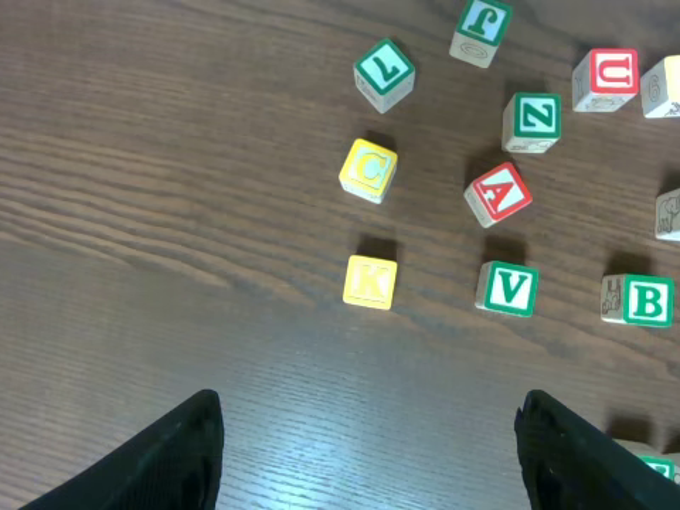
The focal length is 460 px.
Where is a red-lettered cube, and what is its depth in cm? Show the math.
Pixel: (496, 196)
Opposite edges: (485, 174), (509, 216)
Span in pixels = √((509 − 485)² + (216 − 174)²) = 48 px
Real span ≈ 3.0 cm
Distance from the camera = focal length × real span / span in pixels = 460 × 3.0 / 48 = 28.8 cm
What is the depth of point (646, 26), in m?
0.325
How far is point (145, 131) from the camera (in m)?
0.333
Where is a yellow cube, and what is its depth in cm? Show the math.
Pixel: (367, 285)
Opposite edges: (366, 307), (374, 258)
Span in pixels = √((374 − 366)² + (307 − 258)²) = 50 px
Real span ≈ 3.1 cm
Distance from the camera = focal length × real span / span in pixels = 460 × 3.1 / 50 = 28.5 cm
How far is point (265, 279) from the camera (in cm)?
32.0
